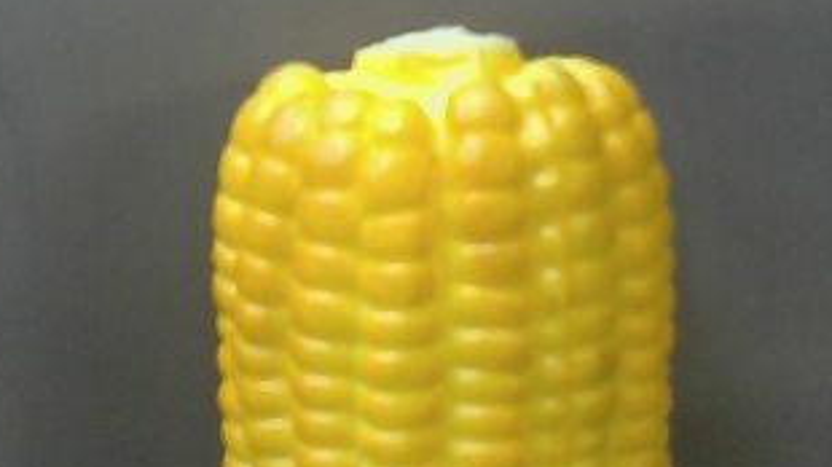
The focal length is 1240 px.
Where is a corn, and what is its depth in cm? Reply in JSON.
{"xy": [441, 216], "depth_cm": 12.3}
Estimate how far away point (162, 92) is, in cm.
16.7
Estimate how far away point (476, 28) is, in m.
0.164
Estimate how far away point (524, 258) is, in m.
0.123
